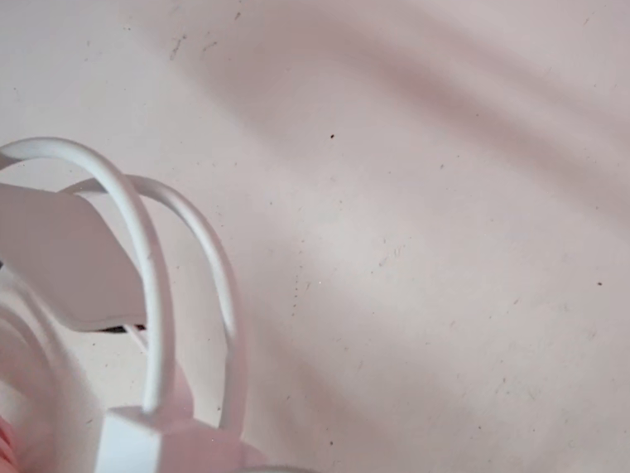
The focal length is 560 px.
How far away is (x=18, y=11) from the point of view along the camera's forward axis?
0.509m

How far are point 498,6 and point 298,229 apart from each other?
0.180m

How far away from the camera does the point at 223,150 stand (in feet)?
1.251

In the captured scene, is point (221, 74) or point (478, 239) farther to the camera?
point (221, 74)

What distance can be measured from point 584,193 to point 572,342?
0.245 feet

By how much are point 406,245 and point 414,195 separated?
0.029m

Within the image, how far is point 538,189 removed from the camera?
11.56 inches

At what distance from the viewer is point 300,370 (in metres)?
0.316

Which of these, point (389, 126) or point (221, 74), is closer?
point (389, 126)

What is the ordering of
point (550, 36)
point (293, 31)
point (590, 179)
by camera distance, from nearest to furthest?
point (590, 179)
point (550, 36)
point (293, 31)

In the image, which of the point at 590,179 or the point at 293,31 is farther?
the point at 293,31

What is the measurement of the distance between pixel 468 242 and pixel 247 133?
0.540 ft

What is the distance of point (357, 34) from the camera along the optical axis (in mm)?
368

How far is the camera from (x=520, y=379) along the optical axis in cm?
27.0

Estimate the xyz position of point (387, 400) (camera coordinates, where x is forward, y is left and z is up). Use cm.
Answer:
(29.2, -3.9, -8.1)

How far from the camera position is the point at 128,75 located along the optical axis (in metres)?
0.435

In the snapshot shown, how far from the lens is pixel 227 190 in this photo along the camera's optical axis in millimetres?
370

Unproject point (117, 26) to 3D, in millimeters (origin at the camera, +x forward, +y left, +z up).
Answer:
(456, 154, 156)

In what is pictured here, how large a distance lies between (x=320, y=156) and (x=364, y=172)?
0.107ft

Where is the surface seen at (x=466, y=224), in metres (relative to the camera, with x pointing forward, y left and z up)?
(0.303, -0.085, 0.006)

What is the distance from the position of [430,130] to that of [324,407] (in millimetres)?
162

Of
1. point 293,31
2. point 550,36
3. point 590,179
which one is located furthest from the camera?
point 293,31

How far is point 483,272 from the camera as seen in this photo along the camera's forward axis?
0.958 feet
